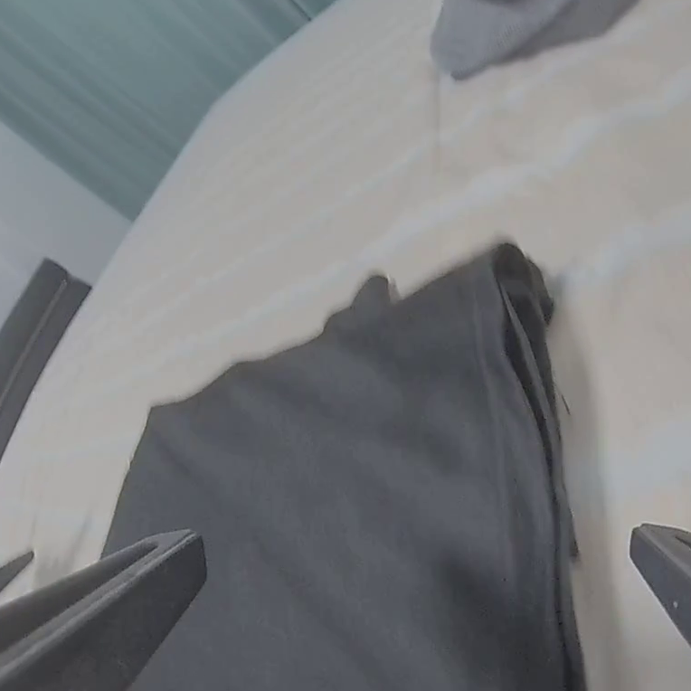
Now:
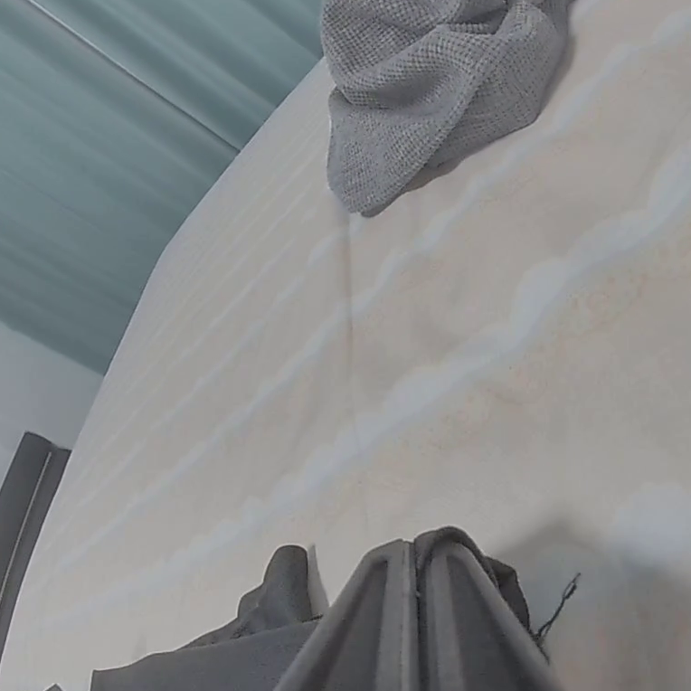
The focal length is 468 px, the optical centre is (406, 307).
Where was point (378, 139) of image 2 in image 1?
[483, 22]
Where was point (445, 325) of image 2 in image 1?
[514, 147]
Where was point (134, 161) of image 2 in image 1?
[200, 11]
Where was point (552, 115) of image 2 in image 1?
[615, 33]
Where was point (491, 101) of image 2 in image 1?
[575, 13]
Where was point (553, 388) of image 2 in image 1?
[580, 180]
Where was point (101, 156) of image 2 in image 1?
[169, 1]
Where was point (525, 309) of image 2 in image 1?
[571, 141]
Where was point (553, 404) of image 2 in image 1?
[579, 188]
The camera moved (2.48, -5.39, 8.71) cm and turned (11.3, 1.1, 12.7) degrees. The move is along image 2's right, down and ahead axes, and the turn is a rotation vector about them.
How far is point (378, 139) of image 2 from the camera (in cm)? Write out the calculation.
Same point in image 1: (483, 22)
Lens distortion: too large to triangulate
Depth by eye ≈ 23.9 cm
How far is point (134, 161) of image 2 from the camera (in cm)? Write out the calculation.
Same point in image 1: (200, 11)
Lens distortion: too large to triangulate
Depth by eye ≈ 152.1 cm
